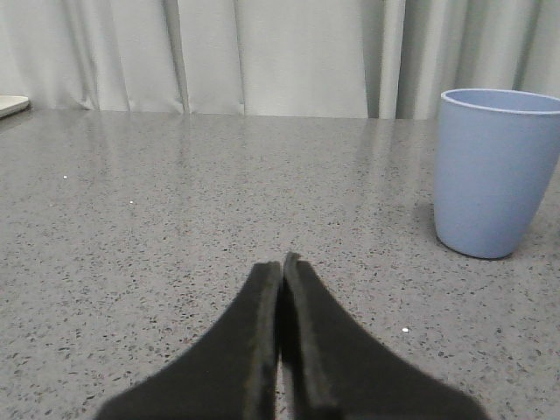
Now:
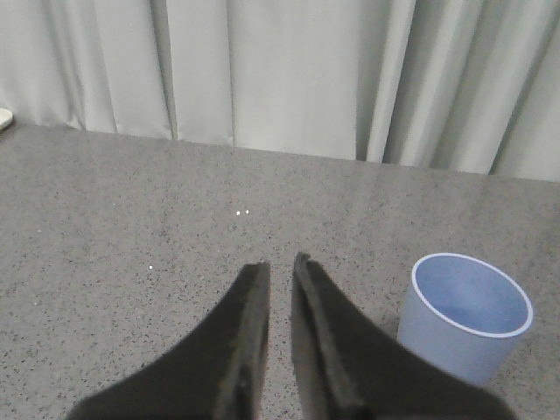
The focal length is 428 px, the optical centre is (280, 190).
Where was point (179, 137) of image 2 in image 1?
[191, 110]
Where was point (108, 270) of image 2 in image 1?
[124, 186]
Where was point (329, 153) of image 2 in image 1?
[341, 113]
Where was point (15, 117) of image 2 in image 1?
[30, 103]
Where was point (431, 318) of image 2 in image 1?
[470, 115]
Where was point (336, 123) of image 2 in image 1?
[345, 80]
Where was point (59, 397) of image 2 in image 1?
[75, 263]
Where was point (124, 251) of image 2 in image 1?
[141, 174]
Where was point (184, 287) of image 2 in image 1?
[203, 193]
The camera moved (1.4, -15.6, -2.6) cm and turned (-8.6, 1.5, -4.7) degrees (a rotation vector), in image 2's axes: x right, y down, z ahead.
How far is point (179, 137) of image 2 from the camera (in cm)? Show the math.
In image 1: (191, 110)
Lens distortion: small
Without the rotation = (191, 110) rotated by (8.6, -1.5, 4.7) degrees = (185, 32)
Shift in y = 32 - 137 = -105 px
Pixels from centre = 32 - 190 = -158 px
Depth = (focal length × move down - pixels from centre × move ahead) / shift = (428 × (-15.6) - (-158) × (-2.6)) / (-105) = (-6676.8 - 410.8) / (-105) = -7087.6 / (-105) = 67.5 cm
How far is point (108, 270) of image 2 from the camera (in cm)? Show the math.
In image 1: (124, 186)
Lens distortion: small
Without the rotation = (124, 186) rotated by (8.6, -1.5, 4.7) degrees = (112, 107)
Shift in y = 107 - 270 = -163 px
Pixels from centre = 107 - 190 = -83 px
Depth = (focal length × move down - pixels from centre × move ahead) / shift = (428 × (-15.6) - (-83) × (-2.6)) / (-163) = (-6676.8 - 215.8) / (-163) = -6892.6 / (-163) = 42.3 cm
